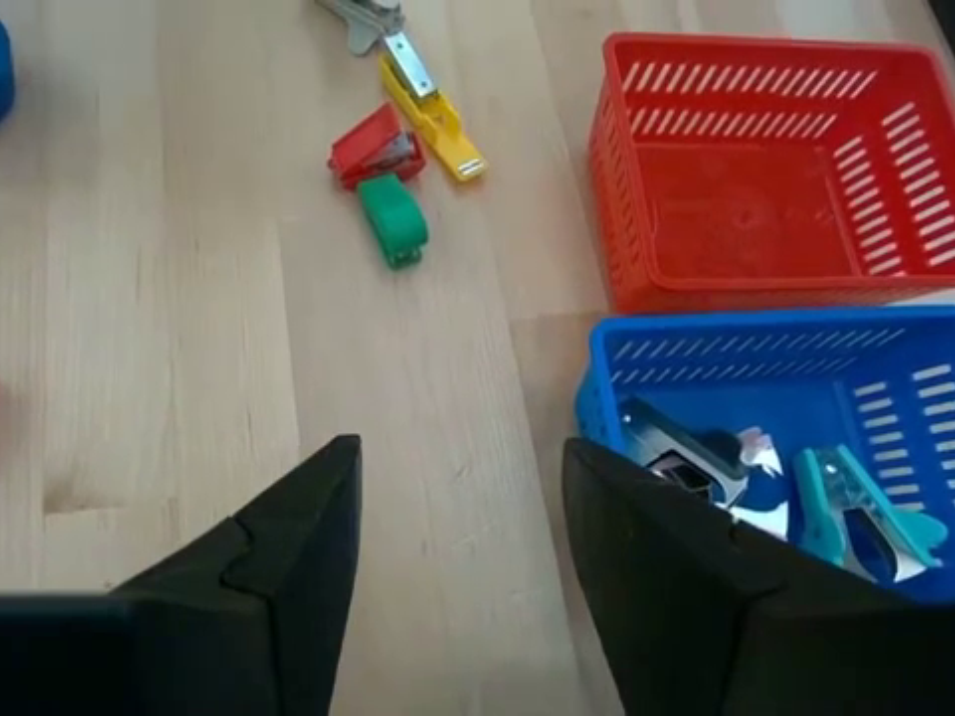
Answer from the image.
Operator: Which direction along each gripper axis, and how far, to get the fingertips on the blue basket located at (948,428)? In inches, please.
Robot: right: 7.7 inches / down: 2.2 inches / forward: 4.8 inches
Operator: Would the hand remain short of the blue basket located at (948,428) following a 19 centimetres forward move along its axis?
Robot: no
